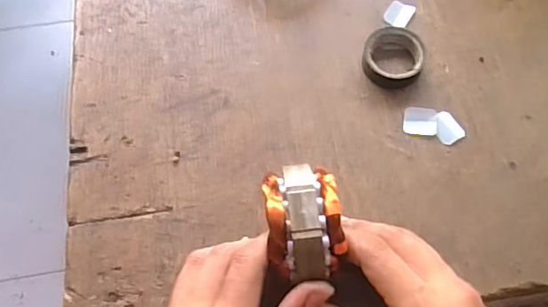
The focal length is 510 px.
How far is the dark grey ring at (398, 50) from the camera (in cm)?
39.7
